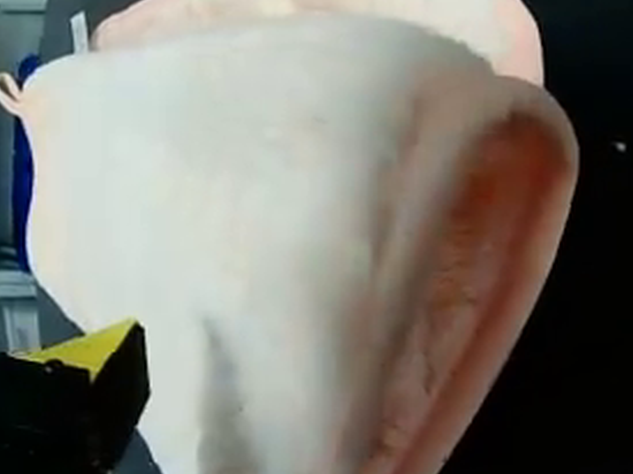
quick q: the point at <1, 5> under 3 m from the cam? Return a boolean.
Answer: true
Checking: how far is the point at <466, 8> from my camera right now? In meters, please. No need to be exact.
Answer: approximately 0.09 m
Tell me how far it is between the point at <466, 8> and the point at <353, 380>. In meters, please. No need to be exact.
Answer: approximately 0.08 m
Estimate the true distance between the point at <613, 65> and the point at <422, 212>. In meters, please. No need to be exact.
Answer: approximately 0.05 m
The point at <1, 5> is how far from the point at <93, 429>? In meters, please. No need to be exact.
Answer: approximately 2.41 m
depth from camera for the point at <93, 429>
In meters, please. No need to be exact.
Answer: approximately 0.07 m
